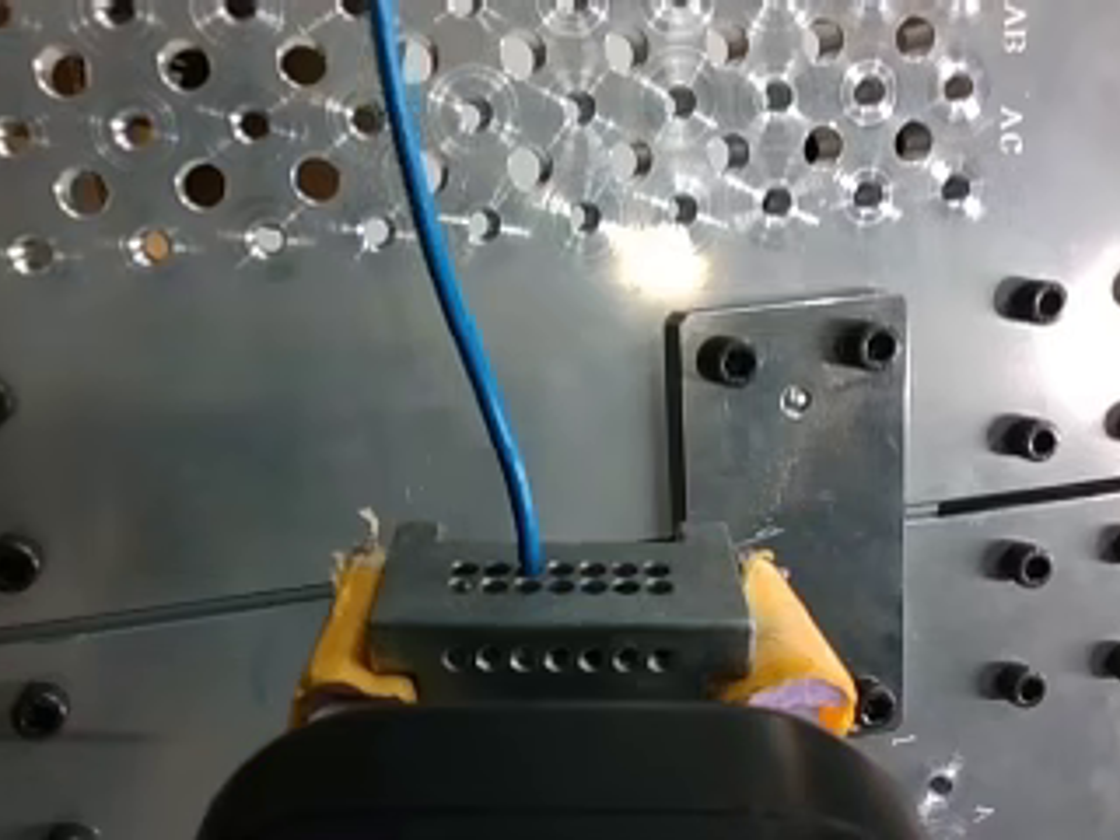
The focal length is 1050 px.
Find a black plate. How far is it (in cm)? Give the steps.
Pixel: (792, 474)
Opposite edges: (670, 493), (901, 493)
Size in pixels = 901 - 670 = 231 px
Actual size ≈ 5.1 cm
Distance from the camera = focal length * actual size / size in pixels = 1050 * 5.1 / 231 = 23.2 cm
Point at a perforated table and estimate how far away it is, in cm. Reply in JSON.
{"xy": [61, 400], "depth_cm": 19.1}
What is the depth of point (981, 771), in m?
0.26
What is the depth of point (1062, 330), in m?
0.23
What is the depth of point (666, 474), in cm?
22.1
